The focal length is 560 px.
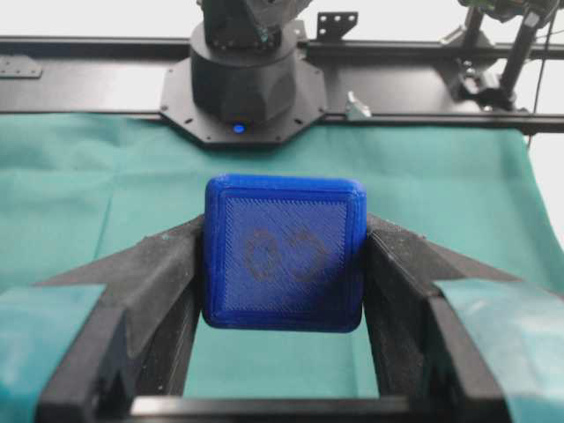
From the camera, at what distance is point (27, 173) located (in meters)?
0.599

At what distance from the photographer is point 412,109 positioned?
2.306 ft

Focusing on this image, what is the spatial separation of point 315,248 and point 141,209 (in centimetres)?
45.0

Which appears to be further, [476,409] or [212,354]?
[212,354]

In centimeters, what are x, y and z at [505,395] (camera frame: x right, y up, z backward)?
(3.3, -2.7, -8.0)

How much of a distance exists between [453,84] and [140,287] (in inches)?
28.16

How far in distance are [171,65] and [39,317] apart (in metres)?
0.702

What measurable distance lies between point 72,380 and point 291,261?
0.230 feet

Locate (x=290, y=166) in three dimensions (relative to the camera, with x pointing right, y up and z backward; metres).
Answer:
(0.020, 0.047, -0.621)

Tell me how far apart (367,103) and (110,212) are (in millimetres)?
346

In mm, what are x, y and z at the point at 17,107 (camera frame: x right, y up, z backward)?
(-311, 124, -683)

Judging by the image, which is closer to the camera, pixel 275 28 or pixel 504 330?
pixel 504 330

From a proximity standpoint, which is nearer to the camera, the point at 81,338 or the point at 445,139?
the point at 81,338

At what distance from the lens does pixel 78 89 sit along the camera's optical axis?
0.710m

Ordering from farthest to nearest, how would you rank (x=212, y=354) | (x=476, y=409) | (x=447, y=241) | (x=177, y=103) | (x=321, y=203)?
(x=177, y=103) → (x=447, y=241) → (x=212, y=354) → (x=321, y=203) → (x=476, y=409)

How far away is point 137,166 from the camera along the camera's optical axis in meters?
0.611

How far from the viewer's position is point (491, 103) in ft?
2.356

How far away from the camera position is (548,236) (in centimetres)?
56.6

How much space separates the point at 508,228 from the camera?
1.877 ft

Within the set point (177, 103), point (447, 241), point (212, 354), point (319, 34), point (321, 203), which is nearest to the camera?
point (321, 203)

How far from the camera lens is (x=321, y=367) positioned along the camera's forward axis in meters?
0.460

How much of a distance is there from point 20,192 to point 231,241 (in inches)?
19.79

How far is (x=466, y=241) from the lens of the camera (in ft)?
1.829
